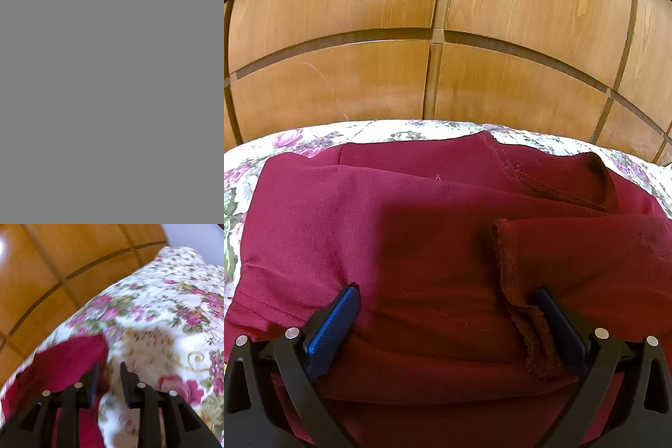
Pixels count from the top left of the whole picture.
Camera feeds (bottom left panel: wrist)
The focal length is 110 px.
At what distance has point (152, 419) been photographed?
0.044m

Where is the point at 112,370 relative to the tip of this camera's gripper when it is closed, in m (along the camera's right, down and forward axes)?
(0.005, 0.015, 0.038)

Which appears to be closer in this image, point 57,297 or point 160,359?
point 160,359

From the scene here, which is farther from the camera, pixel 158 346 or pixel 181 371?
pixel 158 346

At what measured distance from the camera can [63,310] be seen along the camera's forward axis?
16.13 inches

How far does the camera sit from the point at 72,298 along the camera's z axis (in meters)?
0.405

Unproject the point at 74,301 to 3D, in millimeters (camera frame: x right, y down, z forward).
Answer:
(-157, -150, 415)

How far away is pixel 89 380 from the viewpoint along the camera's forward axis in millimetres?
86

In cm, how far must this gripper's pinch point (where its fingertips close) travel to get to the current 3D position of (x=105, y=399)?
5.1

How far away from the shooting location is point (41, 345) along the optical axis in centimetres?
33.2

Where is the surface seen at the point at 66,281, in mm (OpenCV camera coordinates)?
(-182, -221, 356)

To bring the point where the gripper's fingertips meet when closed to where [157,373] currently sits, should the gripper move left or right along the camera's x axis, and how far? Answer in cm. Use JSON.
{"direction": "right", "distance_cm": 6.8}

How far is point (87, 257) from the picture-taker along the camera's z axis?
34.2cm

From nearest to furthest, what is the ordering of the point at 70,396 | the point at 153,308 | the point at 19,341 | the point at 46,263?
the point at 70,396 < the point at 153,308 < the point at 46,263 < the point at 19,341

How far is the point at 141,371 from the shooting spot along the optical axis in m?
0.143

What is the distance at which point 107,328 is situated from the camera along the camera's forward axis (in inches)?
9.80

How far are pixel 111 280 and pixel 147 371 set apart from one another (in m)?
0.434

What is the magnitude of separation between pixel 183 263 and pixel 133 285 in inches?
12.50

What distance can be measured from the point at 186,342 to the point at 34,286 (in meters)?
0.495

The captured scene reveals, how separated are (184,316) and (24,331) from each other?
22.34 inches

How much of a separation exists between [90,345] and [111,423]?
0.149m

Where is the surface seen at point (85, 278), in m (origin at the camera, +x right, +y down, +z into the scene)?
(-0.111, -0.242, 0.387)

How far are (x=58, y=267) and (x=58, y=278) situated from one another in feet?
0.159

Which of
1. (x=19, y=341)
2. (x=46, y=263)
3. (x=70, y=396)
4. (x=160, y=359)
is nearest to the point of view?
(x=70, y=396)

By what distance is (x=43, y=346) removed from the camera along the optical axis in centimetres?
31.9

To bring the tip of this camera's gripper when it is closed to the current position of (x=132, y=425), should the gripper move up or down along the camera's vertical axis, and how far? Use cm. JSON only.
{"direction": "down", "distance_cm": 6.8}

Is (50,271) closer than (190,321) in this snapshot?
No
